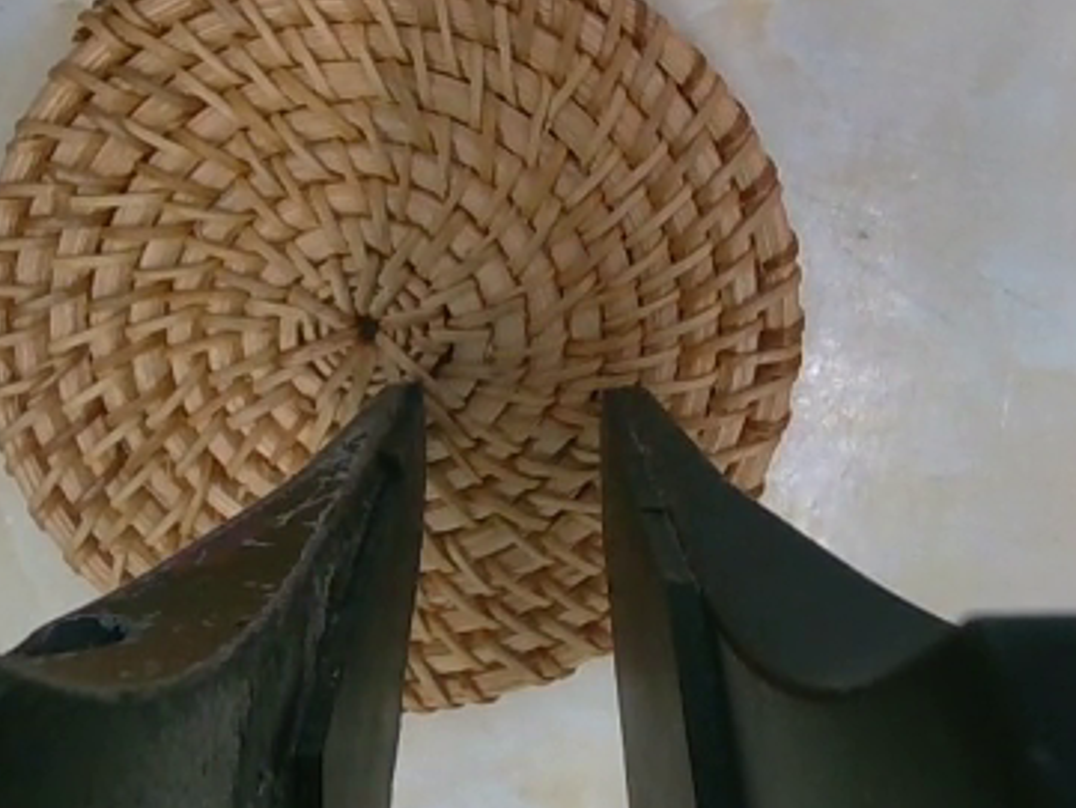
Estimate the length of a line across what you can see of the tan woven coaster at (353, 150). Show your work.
Physical size ≈ 10.5 cm
Opposite edges: (14, 143), (776, 444)
Apparent size = √((776 − 14)² + (444 − 143)²) = 819 px
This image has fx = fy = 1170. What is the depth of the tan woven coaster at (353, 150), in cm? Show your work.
Distance from the camera = focal length × physical size / apparent size = 1170 × 10.5 / 819 = 15.0 cm
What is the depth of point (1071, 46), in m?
0.148
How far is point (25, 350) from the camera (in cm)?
14.9
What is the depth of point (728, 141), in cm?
14.6
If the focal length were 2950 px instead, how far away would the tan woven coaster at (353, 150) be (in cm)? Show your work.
Distance from the camera = focal length × physical size / apparent size = 2950 × 10.5 / 819 = 37.8 cm
